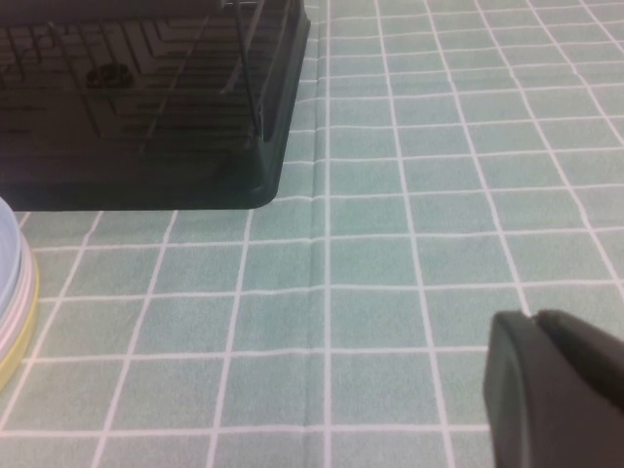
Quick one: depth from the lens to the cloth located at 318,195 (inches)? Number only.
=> 14.5
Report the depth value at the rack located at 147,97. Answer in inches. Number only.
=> 16.4
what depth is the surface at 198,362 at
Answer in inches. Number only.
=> 10.9
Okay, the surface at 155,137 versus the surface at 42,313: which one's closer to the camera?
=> surface at 42,313
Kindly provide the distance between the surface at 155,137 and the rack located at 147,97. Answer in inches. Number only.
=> 2.4
